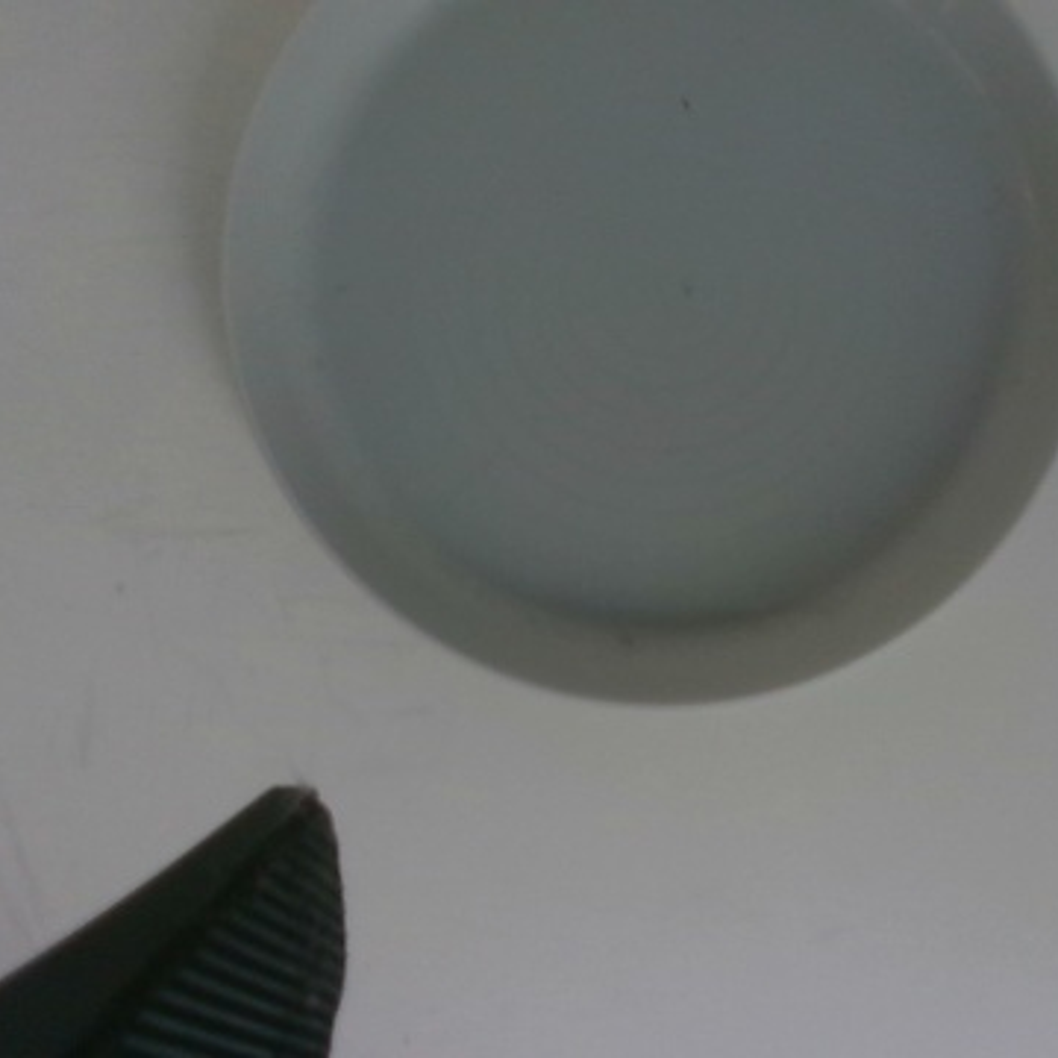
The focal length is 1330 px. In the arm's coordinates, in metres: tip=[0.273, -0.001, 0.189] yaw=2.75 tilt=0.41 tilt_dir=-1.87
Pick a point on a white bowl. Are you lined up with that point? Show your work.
White bowl: at (659, 245)
Where the gripper would land: (741, 712)
Error right in the image ≈ -0.018 m
Error up in the image ≈ 0.105 m
Image right, in the arm's axes = (cos(yaw), sin(yaw)) = (cos(2.75), sin(2.75)) = (-0.924, 0.382)
Image up, in the arm's axes = (-sin(yaw), cos(yaw)) = (-0.382, -0.924)
Move = error right × image right + error up × image up = -0.018 × (-0.924, 0.382) + 0.105 × (-0.382, -0.924) = (-0.023, -0.104) m
Goal = tip + move = (0.273, -0.001) + (-0.023, -0.104) = (0.250, -0.105) m
Length of the move = √((-0.023)² + (-0.104)²) = 0.107 m
Lined up (within 0.02 m)? 0.107 ≥ 0.02, so no
